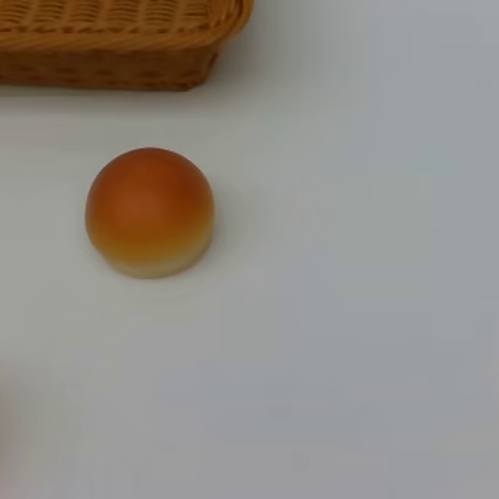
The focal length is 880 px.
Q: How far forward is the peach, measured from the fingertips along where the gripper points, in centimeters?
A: 26.4 cm
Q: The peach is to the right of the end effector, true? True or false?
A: False
